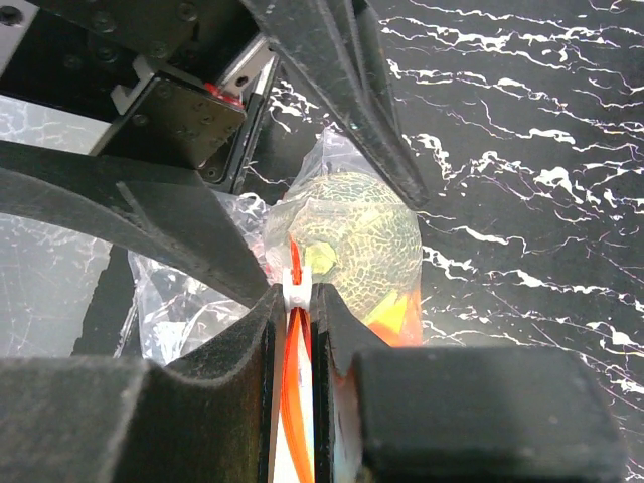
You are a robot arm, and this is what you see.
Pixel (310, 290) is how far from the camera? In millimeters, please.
approx. 130 millimeters
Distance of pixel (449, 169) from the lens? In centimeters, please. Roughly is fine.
approx. 46 centimeters
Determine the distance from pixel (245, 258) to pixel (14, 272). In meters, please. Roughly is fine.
approx. 0.45 meters
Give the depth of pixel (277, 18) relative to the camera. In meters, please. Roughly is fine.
approx. 0.10 meters
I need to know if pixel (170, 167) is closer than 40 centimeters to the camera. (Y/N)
Y
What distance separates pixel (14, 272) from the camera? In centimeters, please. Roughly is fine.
approx. 47 centimeters
